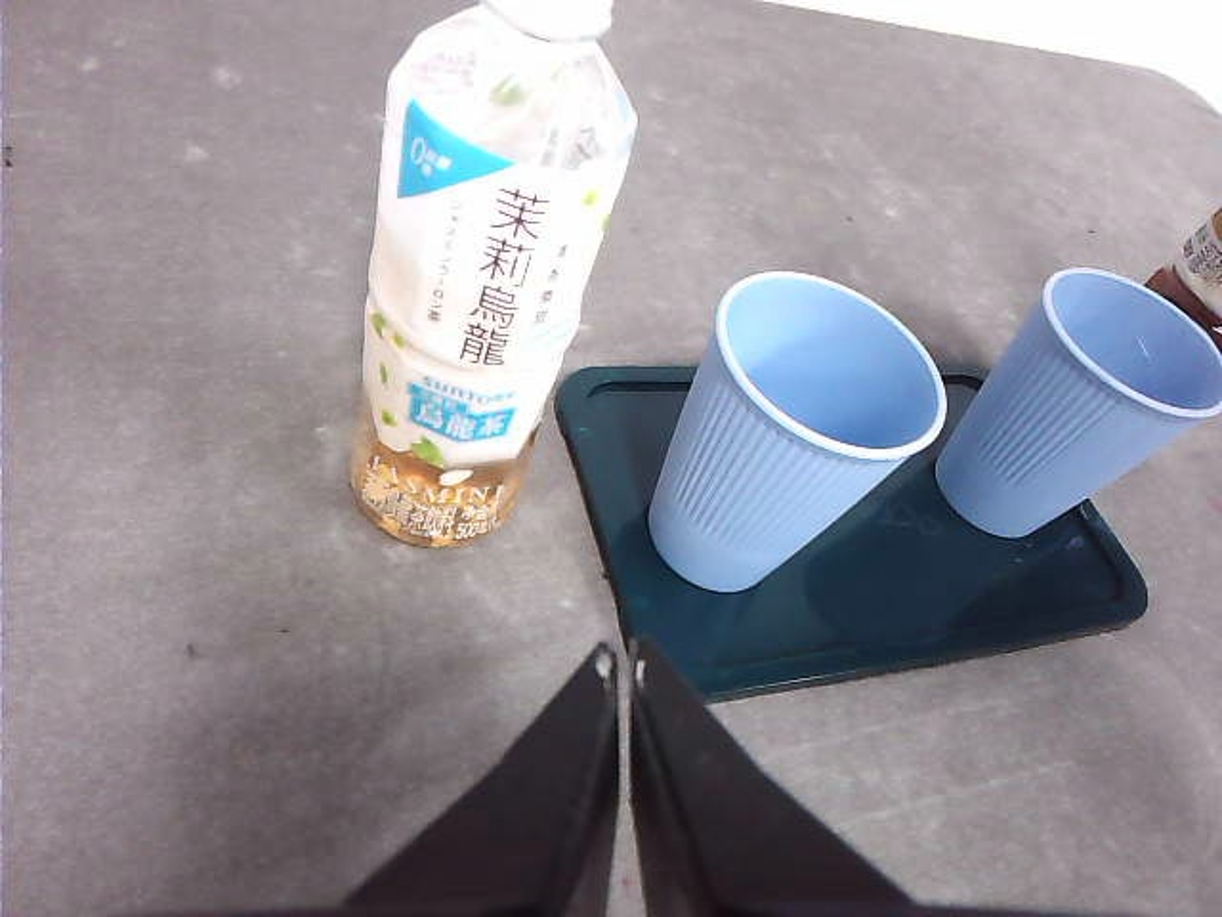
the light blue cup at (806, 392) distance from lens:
342 mm
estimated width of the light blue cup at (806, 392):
72 mm
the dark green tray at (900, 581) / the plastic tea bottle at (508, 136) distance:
263 mm
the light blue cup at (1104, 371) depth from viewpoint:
339 mm
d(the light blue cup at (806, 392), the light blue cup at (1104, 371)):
115 mm
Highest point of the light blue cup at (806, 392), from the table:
112 mm
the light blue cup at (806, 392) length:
117 mm
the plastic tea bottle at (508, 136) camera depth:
211 mm
